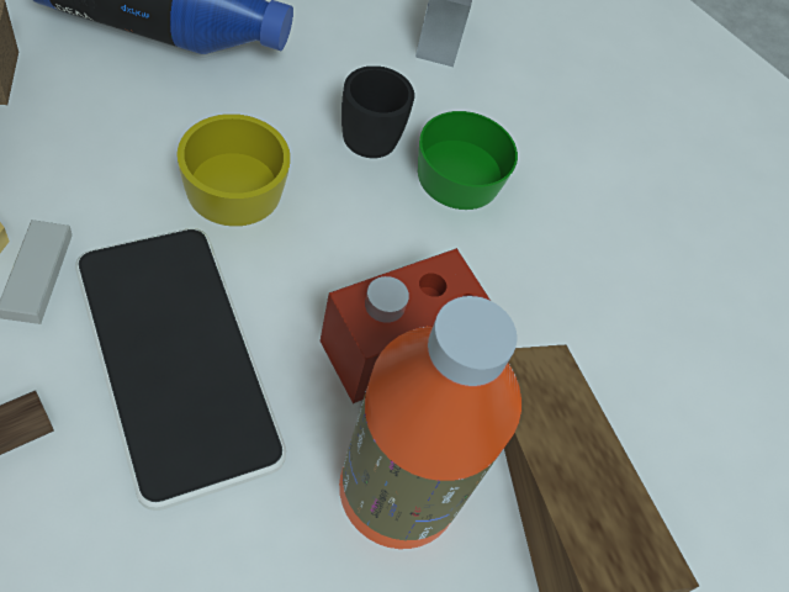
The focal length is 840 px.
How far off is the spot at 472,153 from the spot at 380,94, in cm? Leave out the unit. 7.3
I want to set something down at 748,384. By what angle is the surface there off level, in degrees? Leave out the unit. 0
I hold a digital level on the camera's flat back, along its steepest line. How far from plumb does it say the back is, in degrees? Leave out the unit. 56
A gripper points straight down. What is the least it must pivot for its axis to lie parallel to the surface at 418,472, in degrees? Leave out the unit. 1
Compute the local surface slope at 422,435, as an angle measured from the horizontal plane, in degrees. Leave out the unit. 60
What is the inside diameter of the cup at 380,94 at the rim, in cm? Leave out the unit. 3.7
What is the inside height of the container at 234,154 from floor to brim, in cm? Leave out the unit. 2.8
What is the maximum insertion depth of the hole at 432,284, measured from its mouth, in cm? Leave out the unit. 1.4
